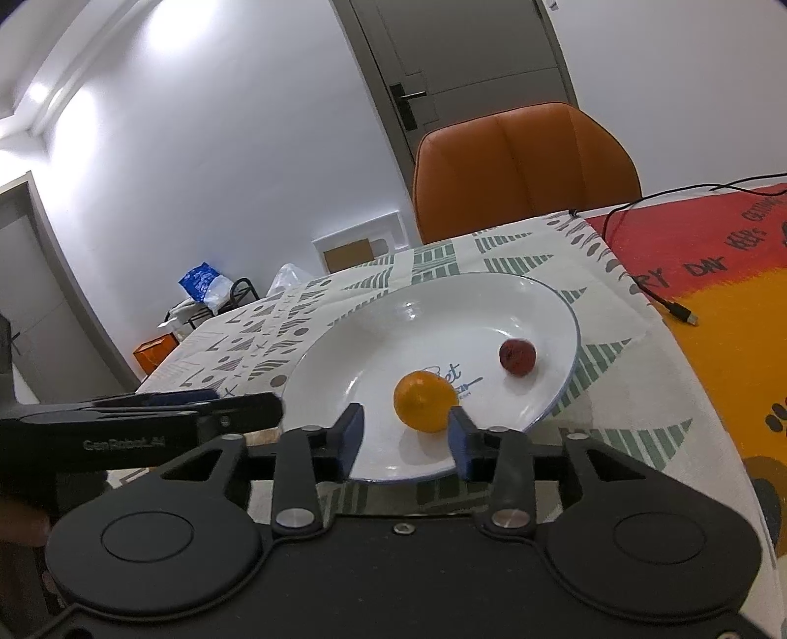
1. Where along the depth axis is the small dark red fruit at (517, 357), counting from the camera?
22.1 cm
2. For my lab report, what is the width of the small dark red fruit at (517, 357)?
2.4 cm
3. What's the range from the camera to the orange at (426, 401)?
21.1 cm
